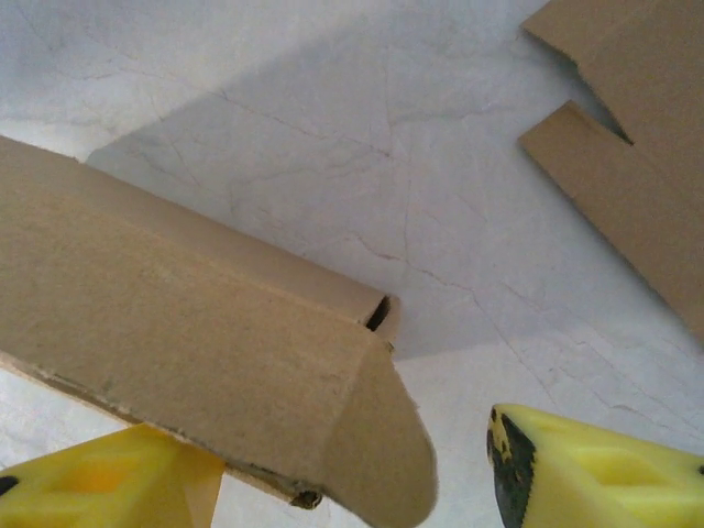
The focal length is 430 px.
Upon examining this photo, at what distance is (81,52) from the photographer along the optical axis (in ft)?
0.829

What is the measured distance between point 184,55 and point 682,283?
28.5 cm

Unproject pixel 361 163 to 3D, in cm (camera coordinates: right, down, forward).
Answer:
(0.8, -5.4, 23.0)

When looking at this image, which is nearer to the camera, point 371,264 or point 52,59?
point 371,264

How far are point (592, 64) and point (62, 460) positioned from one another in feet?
0.789

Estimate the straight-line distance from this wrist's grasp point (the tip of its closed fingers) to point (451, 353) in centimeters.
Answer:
14.1

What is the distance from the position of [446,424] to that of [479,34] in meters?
0.203

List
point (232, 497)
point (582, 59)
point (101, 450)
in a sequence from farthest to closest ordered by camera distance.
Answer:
1. point (232, 497)
2. point (582, 59)
3. point (101, 450)

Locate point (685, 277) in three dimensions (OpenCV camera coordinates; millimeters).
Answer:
(159, 6, 201)

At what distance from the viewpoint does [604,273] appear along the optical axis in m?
0.214

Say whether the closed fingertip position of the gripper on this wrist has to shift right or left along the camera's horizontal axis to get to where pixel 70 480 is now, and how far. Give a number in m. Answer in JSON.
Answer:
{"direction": "left", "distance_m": 0.045}

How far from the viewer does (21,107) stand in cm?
25.7

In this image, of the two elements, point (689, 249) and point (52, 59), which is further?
point (52, 59)

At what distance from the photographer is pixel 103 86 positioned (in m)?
0.250

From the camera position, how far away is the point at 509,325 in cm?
21.9

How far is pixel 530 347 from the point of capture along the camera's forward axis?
218 millimetres

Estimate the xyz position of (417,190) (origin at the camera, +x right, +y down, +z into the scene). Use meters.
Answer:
(0.037, -0.039, 0.226)

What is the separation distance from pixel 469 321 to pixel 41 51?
29.3cm

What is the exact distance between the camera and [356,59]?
0.760ft

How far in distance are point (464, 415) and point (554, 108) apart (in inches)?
6.43

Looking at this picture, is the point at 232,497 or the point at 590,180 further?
the point at 232,497

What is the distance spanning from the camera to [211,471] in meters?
0.087

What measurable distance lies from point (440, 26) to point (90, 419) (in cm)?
29.3

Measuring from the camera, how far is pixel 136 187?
0.245 metres

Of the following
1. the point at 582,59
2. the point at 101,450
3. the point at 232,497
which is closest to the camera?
the point at 101,450

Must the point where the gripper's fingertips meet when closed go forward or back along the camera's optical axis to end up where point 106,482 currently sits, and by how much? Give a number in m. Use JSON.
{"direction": "back", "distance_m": 0.020}

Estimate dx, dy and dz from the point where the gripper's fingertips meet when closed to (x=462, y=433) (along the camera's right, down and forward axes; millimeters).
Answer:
(58, 52, 128)
